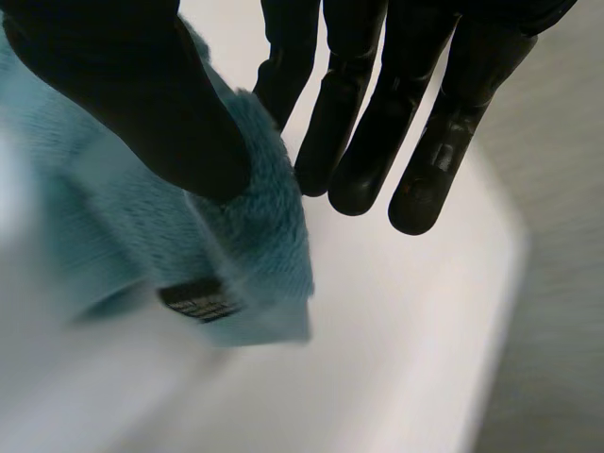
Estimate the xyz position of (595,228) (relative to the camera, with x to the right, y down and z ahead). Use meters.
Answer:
(0.463, 0.009, 0.573)

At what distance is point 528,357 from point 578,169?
404mm

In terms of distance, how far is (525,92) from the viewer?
0.548 m

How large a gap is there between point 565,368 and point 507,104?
520 millimetres

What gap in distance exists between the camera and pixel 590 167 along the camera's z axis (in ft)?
1.780

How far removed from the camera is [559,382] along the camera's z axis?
0.729 meters

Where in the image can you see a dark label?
[200,300]

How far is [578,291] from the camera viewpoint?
0.631m

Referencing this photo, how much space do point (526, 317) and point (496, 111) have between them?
39.9 cm

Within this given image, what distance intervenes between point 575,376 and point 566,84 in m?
0.544

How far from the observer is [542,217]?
0.612 m

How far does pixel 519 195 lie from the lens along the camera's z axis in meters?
0.616

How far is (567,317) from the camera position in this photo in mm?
661

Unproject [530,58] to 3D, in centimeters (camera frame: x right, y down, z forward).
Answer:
(33.2, -23.5, 52.6)

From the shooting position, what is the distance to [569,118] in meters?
0.530
